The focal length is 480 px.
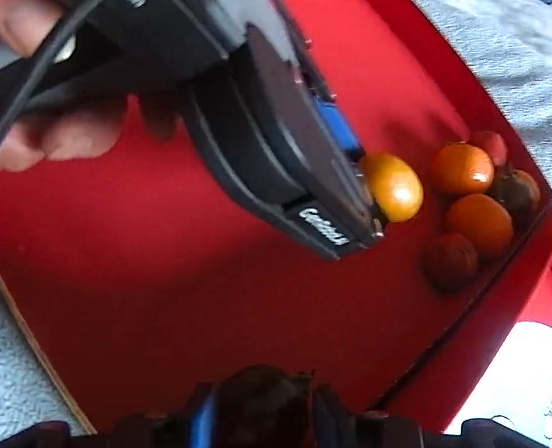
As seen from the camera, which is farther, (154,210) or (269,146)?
(154,210)

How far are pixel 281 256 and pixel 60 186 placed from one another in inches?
4.17

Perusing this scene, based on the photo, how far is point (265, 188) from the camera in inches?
4.44

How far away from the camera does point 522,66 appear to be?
38.0cm

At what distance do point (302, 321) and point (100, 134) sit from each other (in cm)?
12.3

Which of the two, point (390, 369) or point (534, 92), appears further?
point (534, 92)

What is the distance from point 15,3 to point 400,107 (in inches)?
10.83

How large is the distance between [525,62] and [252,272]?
341 mm

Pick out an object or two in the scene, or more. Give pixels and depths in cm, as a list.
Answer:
- dark fruit (266, 407): 13.8 cm

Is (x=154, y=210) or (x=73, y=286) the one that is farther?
(x=154, y=210)

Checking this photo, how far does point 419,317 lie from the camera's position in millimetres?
242

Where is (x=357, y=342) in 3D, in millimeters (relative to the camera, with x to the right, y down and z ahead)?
(39, 56, 219)

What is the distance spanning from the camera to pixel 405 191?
218mm

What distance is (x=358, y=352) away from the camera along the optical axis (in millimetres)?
217

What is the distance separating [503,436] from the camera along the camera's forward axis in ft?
0.265

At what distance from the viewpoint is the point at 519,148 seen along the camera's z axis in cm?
32.6

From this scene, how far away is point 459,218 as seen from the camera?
27.3 centimetres

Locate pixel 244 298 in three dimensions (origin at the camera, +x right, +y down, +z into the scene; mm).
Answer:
(-14, 32, 206)
